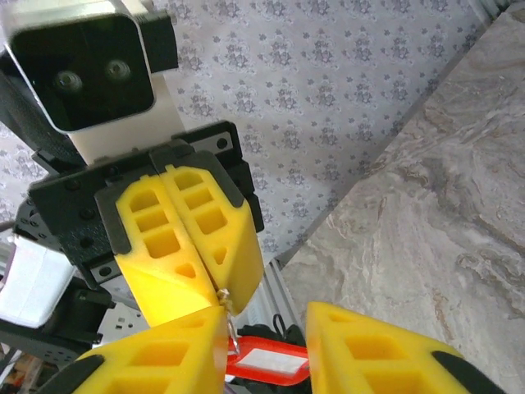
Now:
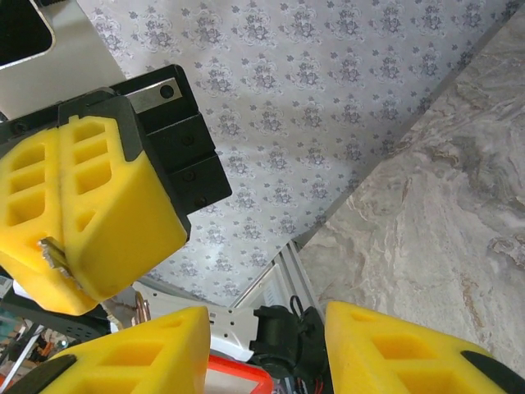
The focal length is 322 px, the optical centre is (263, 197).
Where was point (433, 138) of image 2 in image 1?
[405, 159]
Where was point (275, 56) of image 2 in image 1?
[255, 82]
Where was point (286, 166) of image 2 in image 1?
[267, 186]
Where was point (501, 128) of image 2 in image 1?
[465, 151]
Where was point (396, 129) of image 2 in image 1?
[371, 150]
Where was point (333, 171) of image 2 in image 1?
[313, 191]
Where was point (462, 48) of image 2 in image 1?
[428, 75]
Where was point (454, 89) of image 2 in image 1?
[422, 113]
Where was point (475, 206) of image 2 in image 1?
[444, 224]
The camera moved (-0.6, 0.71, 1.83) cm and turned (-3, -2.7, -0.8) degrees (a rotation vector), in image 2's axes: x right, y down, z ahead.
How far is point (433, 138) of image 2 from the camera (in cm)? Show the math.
Same point in image 1: (405, 159)
Lens distortion: small
With the camera's turn undone = (405, 159) rotated by (3, 2.7, 0.8) degrees = (425, 143)
Parallax in x = 425 - 433 = -8 px, too small to triangulate
Depth by eye ~ 58.6 cm
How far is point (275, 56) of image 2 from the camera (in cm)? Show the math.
Same point in image 1: (255, 82)
Lens distortion: small
With the camera's turn undone = (255, 82) rotated by (3, 2.7, 0.8) degrees = (272, 63)
Parallax in y = 63 - 56 = 7 px, too small to triangulate
Depth by eye ~ 60.5 cm
